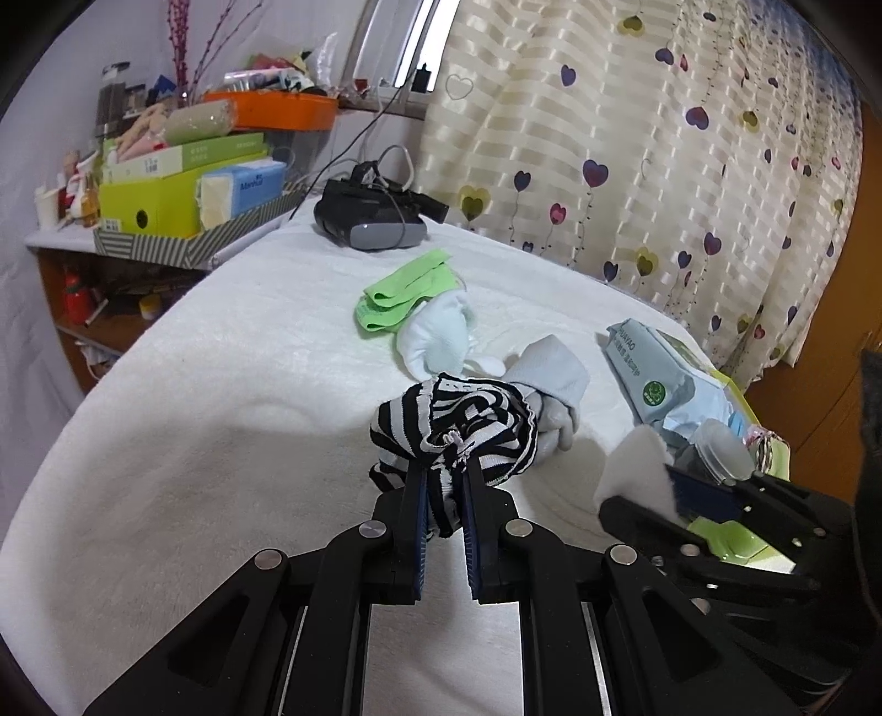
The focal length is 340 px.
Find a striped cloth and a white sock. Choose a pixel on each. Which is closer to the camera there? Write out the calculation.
Striped cloth: at (457, 418), depth ≈ 12.0 cm
White sock: at (435, 336), depth ≈ 22.0 cm
Compare the depths: 12.0 < 22.0
Answer: striped cloth
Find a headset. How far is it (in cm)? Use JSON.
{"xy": [369, 220], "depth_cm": 35.9}
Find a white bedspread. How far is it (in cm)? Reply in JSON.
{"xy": [209, 385], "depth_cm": 18.2}
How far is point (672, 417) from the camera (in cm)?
23.6
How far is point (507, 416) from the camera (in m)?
0.131
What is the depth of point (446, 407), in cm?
12.2
